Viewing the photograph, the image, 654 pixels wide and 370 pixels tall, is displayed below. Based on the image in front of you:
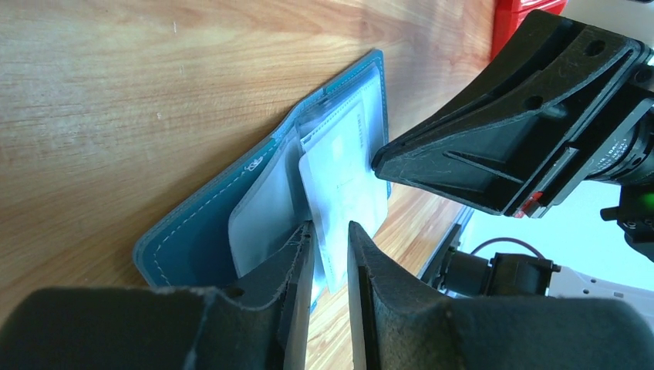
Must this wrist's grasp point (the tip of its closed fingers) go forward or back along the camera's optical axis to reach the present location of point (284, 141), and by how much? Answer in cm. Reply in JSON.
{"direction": "back", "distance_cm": 2.1}

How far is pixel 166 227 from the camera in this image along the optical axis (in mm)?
95

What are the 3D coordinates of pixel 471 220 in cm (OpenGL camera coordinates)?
(29.6, -6.9, -71.0)

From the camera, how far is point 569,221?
2.157 ft

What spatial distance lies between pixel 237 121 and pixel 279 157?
0.021m

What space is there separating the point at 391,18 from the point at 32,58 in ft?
0.573

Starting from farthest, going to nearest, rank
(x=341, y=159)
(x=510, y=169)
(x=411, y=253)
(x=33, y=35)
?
1. (x=411, y=253)
2. (x=510, y=169)
3. (x=341, y=159)
4. (x=33, y=35)

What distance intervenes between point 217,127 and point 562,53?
16.1 cm

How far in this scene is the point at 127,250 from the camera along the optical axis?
90 millimetres

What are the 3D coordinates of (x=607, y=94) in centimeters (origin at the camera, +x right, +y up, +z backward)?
(13.0, 4.5, -15.6)

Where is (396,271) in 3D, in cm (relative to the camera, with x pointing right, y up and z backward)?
(1.7, -2.2, -9.0)

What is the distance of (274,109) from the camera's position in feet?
0.418

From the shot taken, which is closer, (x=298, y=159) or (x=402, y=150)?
(x=298, y=159)

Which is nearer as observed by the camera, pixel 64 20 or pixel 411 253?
pixel 64 20

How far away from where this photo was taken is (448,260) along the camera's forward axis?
489mm

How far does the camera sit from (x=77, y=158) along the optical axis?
0.246ft

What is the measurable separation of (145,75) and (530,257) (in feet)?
1.605

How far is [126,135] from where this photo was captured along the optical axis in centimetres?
8.3

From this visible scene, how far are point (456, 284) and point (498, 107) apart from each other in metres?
0.379

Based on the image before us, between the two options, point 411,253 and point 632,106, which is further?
point 411,253

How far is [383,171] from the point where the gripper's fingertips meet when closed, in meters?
0.044

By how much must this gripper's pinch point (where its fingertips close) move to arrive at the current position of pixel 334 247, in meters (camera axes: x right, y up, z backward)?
(0.002, -0.012, -0.017)

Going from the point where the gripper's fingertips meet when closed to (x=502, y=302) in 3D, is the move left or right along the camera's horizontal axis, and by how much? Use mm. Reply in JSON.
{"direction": "right", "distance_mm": 18}

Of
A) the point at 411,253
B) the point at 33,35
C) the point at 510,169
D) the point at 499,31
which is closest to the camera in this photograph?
the point at 33,35

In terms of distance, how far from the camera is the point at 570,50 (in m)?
0.155

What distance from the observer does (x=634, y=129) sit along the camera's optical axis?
0.183 metres

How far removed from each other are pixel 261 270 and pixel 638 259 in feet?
2.607
